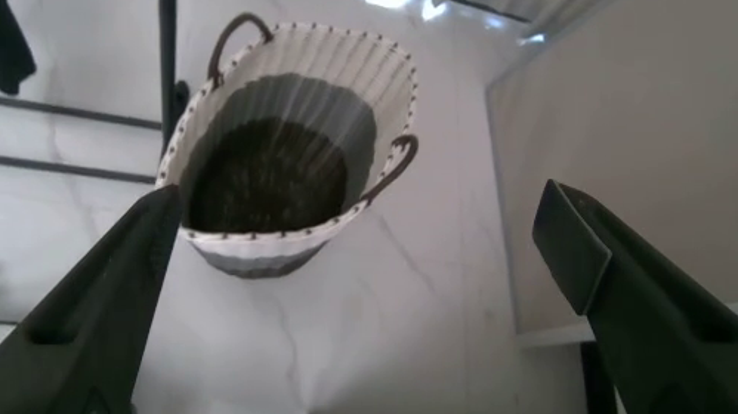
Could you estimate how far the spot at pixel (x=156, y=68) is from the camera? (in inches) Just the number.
45.5
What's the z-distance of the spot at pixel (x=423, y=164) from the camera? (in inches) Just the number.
54.0
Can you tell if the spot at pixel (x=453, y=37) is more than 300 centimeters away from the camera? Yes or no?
no
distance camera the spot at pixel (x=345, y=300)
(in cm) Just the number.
114.8
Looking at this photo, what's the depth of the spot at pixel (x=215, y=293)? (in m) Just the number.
1.038
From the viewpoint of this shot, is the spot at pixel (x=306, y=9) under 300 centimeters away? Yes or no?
yes
